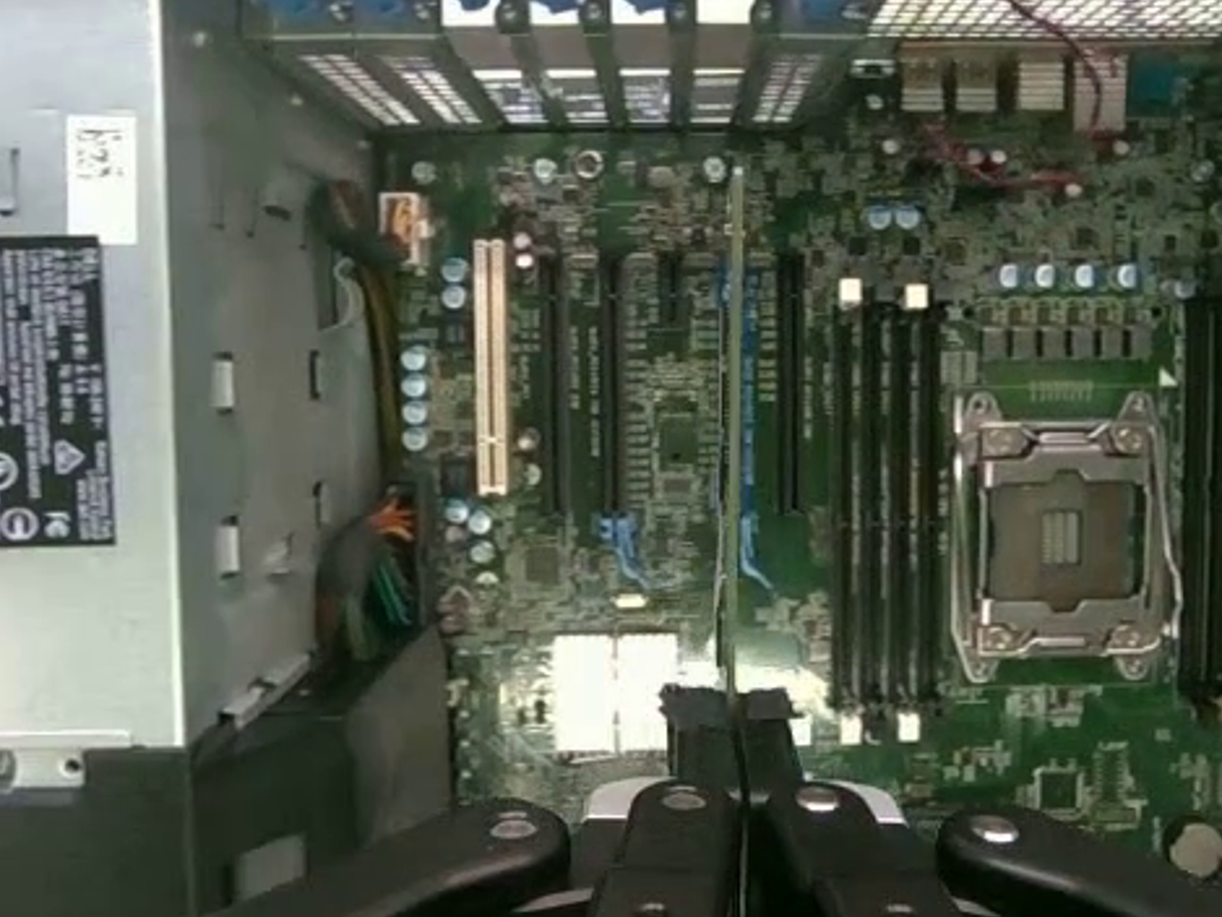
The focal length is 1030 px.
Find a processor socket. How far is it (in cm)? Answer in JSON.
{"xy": [1061, 501], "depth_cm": 35.8}
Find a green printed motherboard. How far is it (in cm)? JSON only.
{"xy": [980, 444], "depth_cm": 35.7}
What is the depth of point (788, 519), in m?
0.361
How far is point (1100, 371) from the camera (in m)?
0.359
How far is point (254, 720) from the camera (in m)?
0.243
